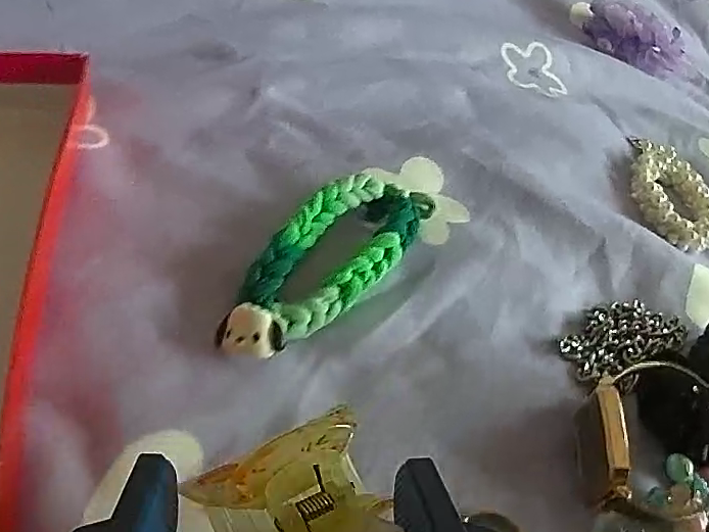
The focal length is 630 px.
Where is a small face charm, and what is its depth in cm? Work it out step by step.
Pixel: (248, 331)
Opposite edges: (219, 326), (283, 334)
Apparent span = sqrt((283 - 219)**2 + (334 - 326)**2) = 64 px
Physical span ~ 1.9 cm
Distance from the camera = focal length * physical span / apparent span = 630 * 1.9 / 64 = 18.7 cm
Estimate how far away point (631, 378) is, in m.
0.205
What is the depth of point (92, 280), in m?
0.193
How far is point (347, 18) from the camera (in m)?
0.289
